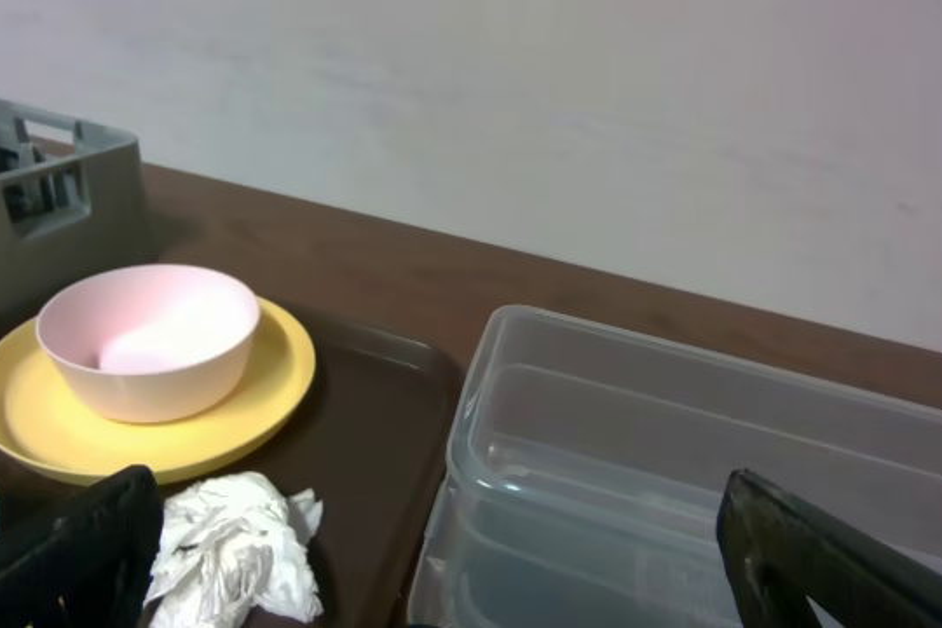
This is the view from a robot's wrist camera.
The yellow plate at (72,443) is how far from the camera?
294 mm

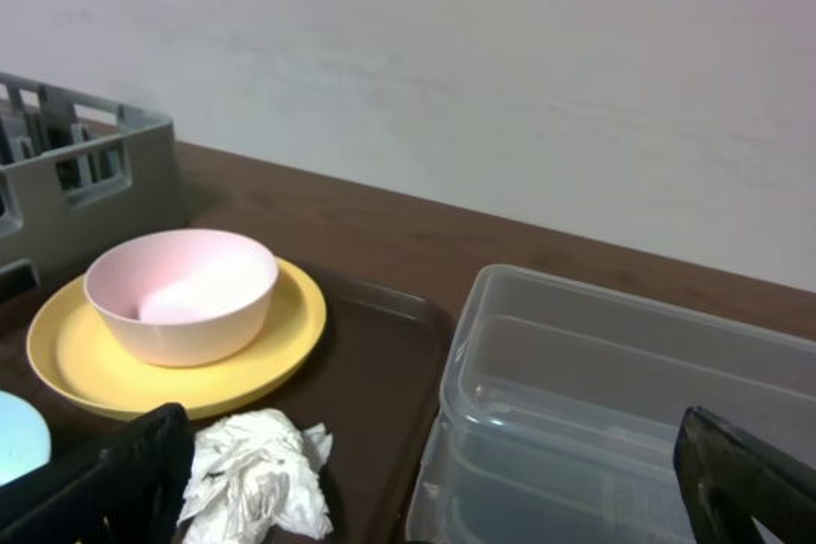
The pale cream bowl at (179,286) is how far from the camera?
364 mm

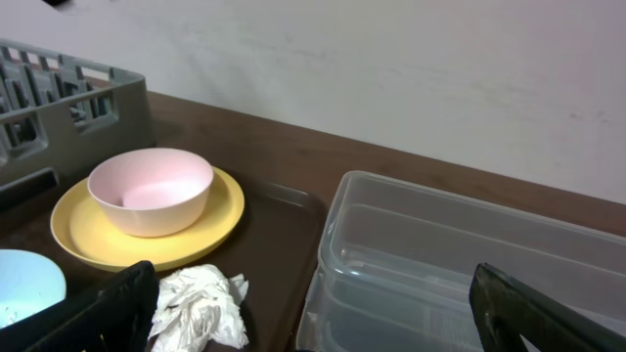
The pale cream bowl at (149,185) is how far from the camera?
365 mm

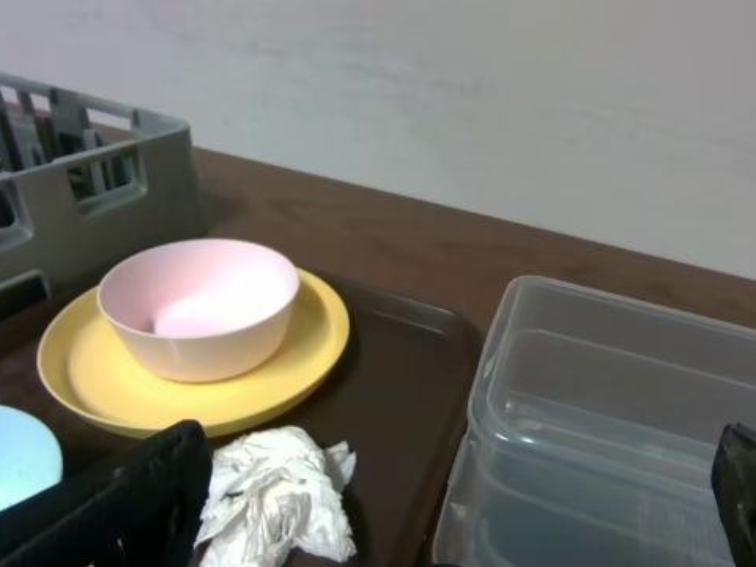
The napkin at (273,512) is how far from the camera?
226 mm

